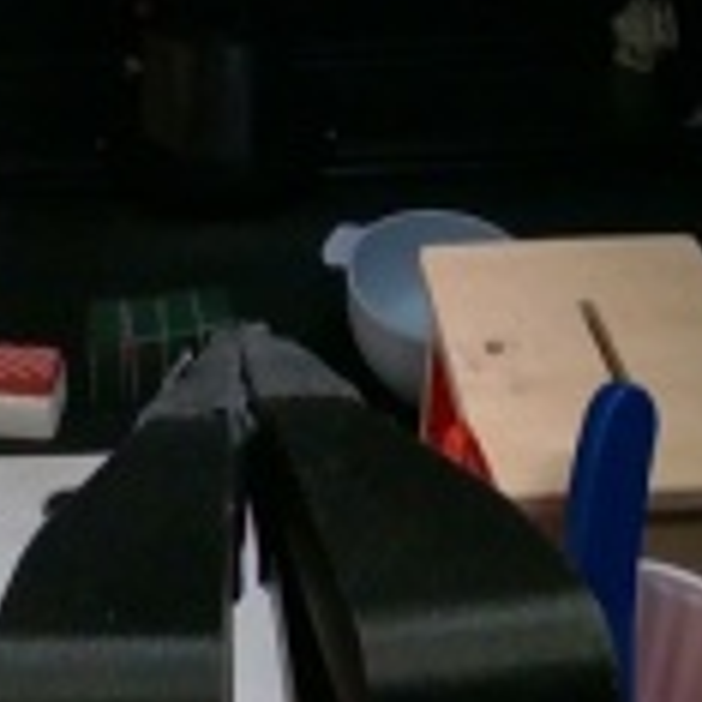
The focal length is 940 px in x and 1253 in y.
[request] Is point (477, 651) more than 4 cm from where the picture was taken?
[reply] yes
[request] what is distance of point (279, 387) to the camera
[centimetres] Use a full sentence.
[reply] Point (279, 387) lies at roughly 11.8 cm from the camera.
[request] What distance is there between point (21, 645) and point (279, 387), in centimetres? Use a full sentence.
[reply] The direct distance between point (21, 645) and point (279, 387) works out to 5.1 cm.
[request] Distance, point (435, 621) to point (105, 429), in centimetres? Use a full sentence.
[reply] From point (435, 621) to point (105, 429) it is 51.8 cm.
